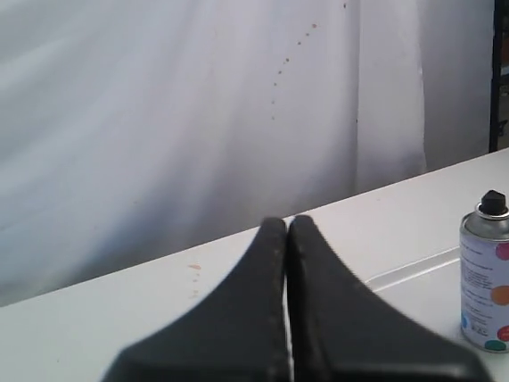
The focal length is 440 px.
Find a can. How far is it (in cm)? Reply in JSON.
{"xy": [492, 234], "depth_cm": 40.0}
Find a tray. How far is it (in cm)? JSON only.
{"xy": [422, 288], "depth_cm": 54.3}
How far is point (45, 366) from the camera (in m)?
0.504
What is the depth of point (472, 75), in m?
0.963
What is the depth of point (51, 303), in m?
0.611
